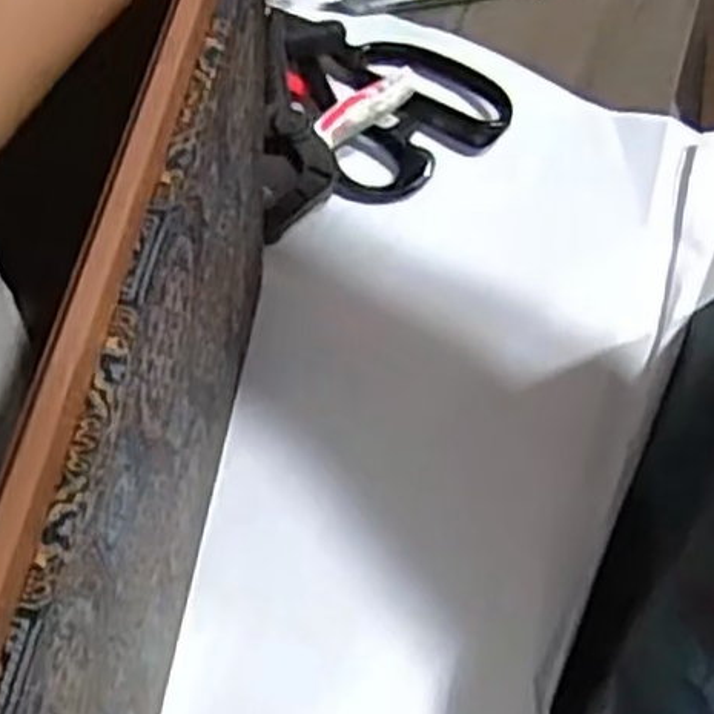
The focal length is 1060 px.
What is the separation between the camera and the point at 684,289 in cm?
47.3

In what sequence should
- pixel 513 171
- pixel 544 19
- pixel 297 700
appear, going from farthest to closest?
pixel 544 19 → pixel 513 171 → pixel 297 700

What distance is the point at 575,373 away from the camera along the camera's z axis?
0.457 metres

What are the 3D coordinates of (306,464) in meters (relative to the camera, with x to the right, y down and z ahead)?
(-0.021, 0.043, 0.428)

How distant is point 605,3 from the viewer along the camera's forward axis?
0.619m

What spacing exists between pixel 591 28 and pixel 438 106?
148mm

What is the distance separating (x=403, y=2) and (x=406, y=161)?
0.126 metres

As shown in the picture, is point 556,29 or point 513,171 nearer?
point 513,171

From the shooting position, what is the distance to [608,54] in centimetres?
61.2

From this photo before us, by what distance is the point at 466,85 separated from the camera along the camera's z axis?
536 mm

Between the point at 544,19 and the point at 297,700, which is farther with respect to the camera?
the point at 544,19

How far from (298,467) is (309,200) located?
12.3cm

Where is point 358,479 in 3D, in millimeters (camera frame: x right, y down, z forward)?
(0, 49, 431)

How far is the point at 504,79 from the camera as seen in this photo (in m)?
0.541

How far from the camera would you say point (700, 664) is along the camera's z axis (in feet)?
0.903

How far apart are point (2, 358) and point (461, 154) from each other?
27.5 centimetres

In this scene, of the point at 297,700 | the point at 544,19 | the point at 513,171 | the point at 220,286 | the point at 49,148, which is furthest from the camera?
the point at 544,19

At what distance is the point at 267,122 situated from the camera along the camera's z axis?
485 millimetres

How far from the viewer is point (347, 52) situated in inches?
21.41

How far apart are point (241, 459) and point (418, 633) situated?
9.4 cm

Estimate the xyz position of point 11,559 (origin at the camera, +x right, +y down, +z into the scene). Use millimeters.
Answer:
(-62, 36, 188)

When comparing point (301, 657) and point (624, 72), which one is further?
point (624, 72)

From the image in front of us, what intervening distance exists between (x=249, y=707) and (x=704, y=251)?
0.277 meters
